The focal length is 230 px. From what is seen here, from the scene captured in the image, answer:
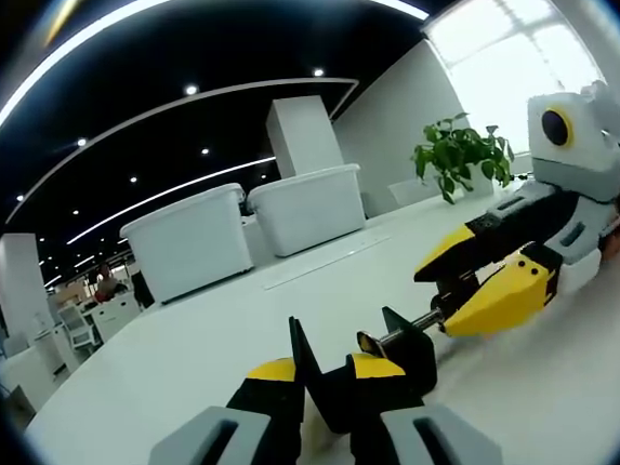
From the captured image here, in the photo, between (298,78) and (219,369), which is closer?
(219,369)

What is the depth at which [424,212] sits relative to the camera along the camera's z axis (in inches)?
28.11

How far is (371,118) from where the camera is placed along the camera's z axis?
322.9 centimetres

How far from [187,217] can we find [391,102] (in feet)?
10.45

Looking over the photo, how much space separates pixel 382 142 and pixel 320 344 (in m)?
3.54

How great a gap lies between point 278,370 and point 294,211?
0.67m

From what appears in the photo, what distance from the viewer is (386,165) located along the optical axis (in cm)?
327.8

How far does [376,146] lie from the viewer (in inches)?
132.06

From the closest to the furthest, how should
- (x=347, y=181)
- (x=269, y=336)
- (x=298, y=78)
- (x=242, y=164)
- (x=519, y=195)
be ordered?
(x=519, y=195) → (x=269, y=336) → (x=347, y=181) → (x=298, y=78) → (x=242, y=164)

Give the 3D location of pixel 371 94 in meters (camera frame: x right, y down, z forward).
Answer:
(0.917, -2.178, 3.009)

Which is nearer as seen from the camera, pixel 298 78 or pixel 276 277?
pixel 276 277

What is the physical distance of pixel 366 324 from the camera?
0.608ft

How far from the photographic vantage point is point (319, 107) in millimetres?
2879

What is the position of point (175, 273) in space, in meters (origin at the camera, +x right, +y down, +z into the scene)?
(-0.406, 0.115, 0.593)

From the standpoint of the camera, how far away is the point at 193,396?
0.14 m

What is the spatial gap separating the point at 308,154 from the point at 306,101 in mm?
843

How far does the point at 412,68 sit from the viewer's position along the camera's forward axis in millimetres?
2158

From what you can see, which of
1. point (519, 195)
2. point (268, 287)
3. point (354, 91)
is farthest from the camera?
point (354, 91)

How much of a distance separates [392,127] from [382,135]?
0.26 metres

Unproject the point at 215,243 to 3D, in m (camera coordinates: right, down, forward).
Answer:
(-0.281, 0.031, 0.641)

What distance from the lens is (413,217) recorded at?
668 mm

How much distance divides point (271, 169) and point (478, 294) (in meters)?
5.36

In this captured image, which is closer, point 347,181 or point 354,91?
point 347,181
